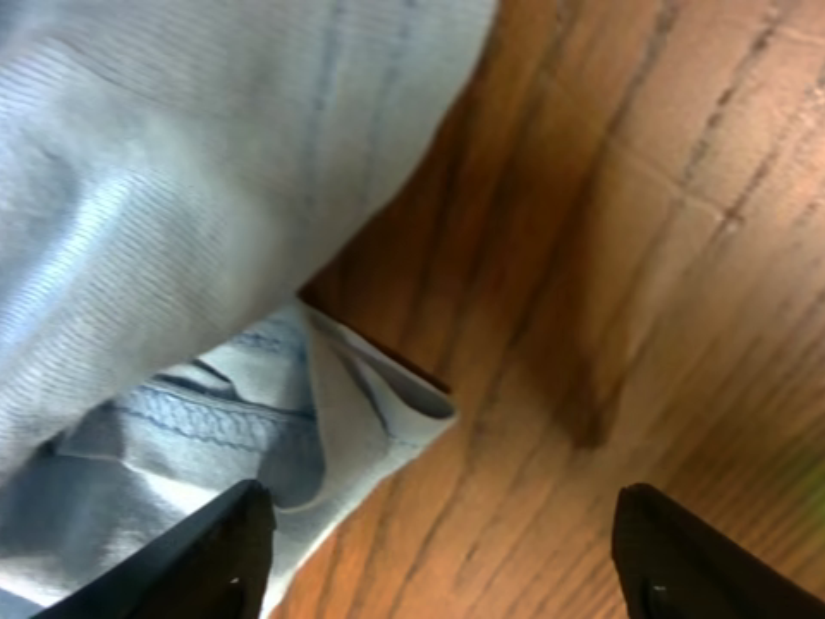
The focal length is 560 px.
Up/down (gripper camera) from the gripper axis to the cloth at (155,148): Up.
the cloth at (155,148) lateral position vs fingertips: 3 centimetres left.
